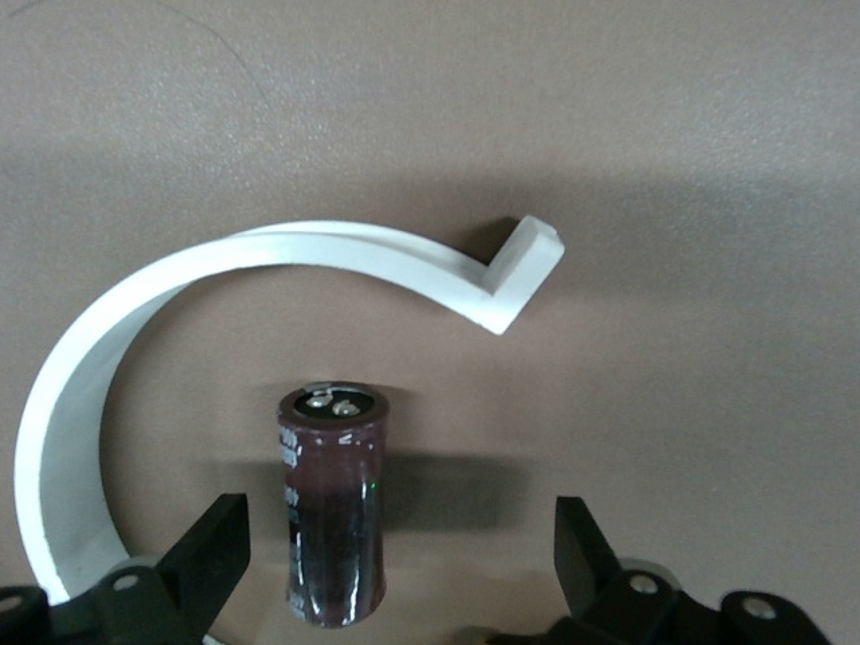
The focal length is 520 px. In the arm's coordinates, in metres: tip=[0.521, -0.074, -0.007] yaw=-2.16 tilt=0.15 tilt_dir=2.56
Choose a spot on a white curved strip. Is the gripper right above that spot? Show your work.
White curved strip: pixel (73, 544)
Spot straight below the gripper: (401, 523)
Gap right in the image ~ -0.094 m
Gap up in the image ~ 0.006 m (measured in the arm's xy plane; from this camera angle, the point appears below the landing spot)
Image right, in the arm's axes = (cos(yaw), sin(yaw)) = (cos(-2.16), sin(-2.16)) = (-0.556, -0.831)
Image up, in the arm's axes = (-sin(yaw), cos(yaw)) = (0.831, -0.556)
Move = gap right * image right + gap up * image up = -0.094 * (-0.556, -0.831) + 0.006 * (0.831, -0.556) = (0.057, 0.075) m
Target = tip + move = (0.521, -0.074) + (0.057, 0.075) = (0.578, 0.001) m
Length of the move = sqrt(0.057**2 + 0.075**2) = 0.094 m
Lined up (within 0.02 m)? 0.094 >= 0.02, so no
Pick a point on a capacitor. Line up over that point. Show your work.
Capacitor: pixel (332, 422)
Spot straight below the gripper: (401, 523)
Gap right in the image ~ -0.015 m
Gap up in the image ~ 0.045 m
Image right, in the arm's axes = (cos(yaw), sin(yaw)) = (cos(-2.16), sin(-2.16)) = (-0.556, -0.831)
Image up, in the arm's axes = (-sin(yaw), cos(yaw)) = (0.831, -0.556)
Move = gap right * image right + gap up * image up = -0.015 * (-0.556, -0.831) + 0.045 * (0.831, -0.556) = (0.046, -0.013) m
Target = tip + move = (0.521, -0.074) + (0.046, -0.013) = (0.567, -0.087) m
Length of the move = sqrt(0.046**2 + (-0.013)**2) = 0.048 m
Lined up to begin with (within 0.02 m)? 0.048 >= 0.02, so no
